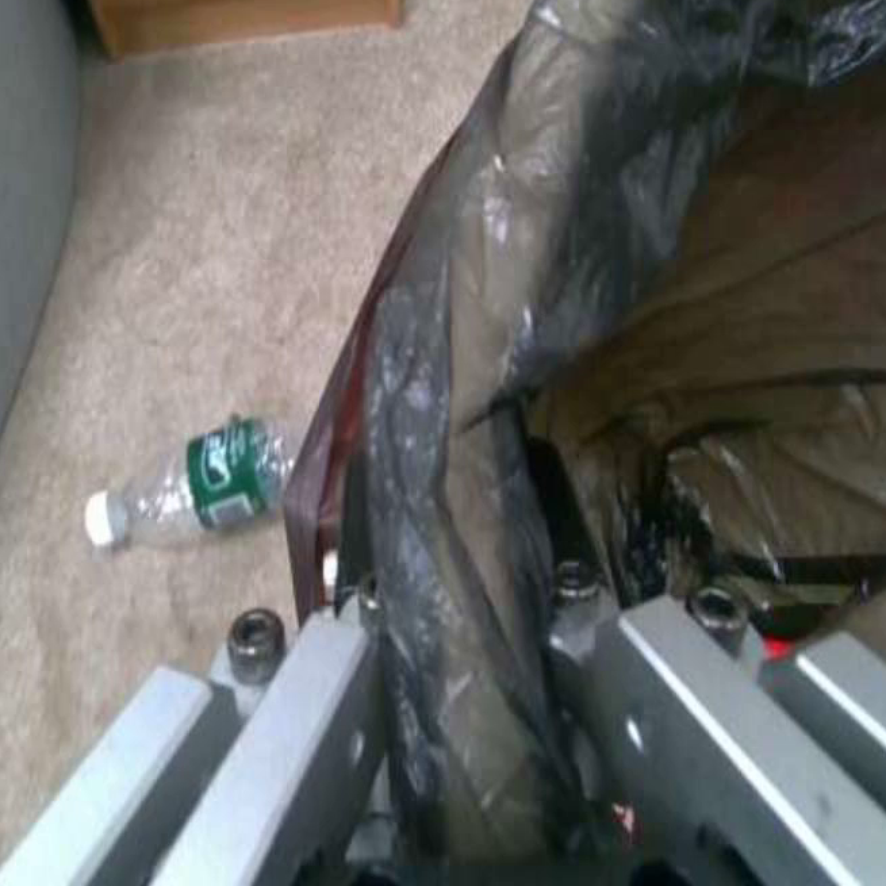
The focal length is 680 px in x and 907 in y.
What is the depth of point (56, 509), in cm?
62.3
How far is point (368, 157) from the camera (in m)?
0.762
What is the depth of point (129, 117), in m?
0.876
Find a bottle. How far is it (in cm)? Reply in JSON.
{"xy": [223, 483], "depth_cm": 54.3}
